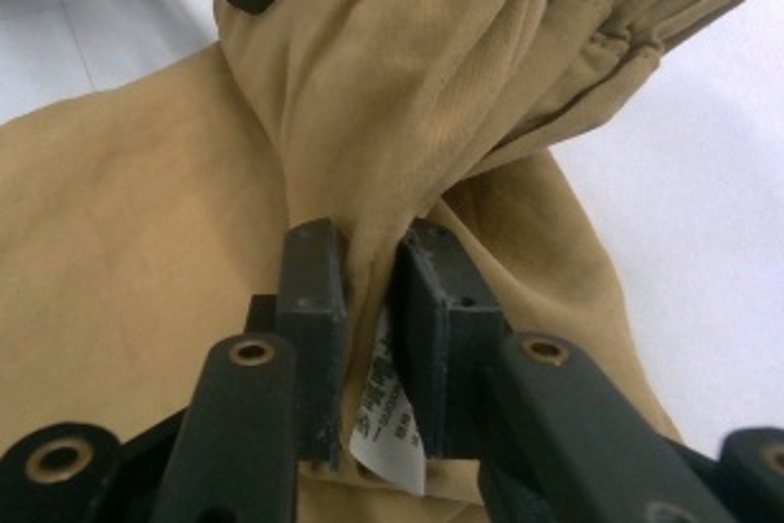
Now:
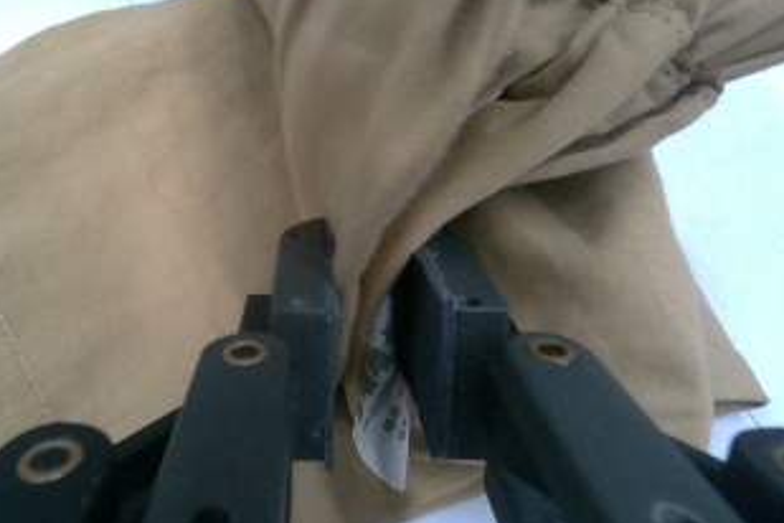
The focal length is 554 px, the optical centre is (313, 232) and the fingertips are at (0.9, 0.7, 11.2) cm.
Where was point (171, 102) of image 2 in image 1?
[127, 185]
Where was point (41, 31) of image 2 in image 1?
[5, 123]
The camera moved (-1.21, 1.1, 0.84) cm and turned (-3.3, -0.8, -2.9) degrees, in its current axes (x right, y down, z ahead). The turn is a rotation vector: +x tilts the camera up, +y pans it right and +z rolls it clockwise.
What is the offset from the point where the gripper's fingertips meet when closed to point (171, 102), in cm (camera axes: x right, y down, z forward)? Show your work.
Match in image 1: (127, 185)
Lens distortion: small
With the camera's turn undone = (127, 185) rotated by (3.3, 0.8, 2.9) degrees = (138, 144)
Parallax in y = 144 − 102 = 42 px
Pixels from centre = 144 − 232 = -88 px
Depth = (focal length × move down − pixels from centre × move ahead) / parallax = (554 × 1.1 − (-88) × 0.84) / 42 = (609.4 − (-73.92)) / 42 = 683.32 / 42 = 16.3 cm
Right of the camera = (x − centre x) × depth / focal length = (171 − 313) × 16.3 / 554 = -4.2 cm
Down from the camera = (y − centre y) × depth / focal length = (102 − 232) × 16.3 / 554 = -3.8 cm
From the fingertips = (right, down, depth) − fingertips = (-4.2, -3.8, 16.3) − (0.9, 0.7, 11.2) = (-5.1, -4.5, 5.1) cm
Between the fingers? no
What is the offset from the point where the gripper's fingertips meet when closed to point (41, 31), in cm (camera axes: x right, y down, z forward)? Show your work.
Match in image 1: (5, 123)
Lens distortion: small
With the camera's turn undone = (5, 123) rotated by (3.3, 0.8, 2.9) degrees = (18, 75)
Parallax in y = 75 − 31 = 44 px
Pixels from centre = 75 − 232 = -157 px
Depth = (focal length × move down − pixels from centre × move ahead) / parallax = (554 × 1.1 − (-157) × 0.84) / 44 = (609.4 − (-131.88)) / 44 = 741.28 / 44 = 16.8 cm
Right of the camera = (x − centre x) × depth / focal length = (41 − 313) × 16.8 / 554 = -8.2 cm
Down from the camera = (y − centre y) × depth / focal length = (31 − 232) × 16.8 / 554 = -6.1 cm
From the fingertips = (right, down, depth) − fingertips = (-8.2, -6.1, 16.8) − (0.9, 0.7, 11.2) = (-9.1, -6.8, 5.6) cm
Between the fingers? no
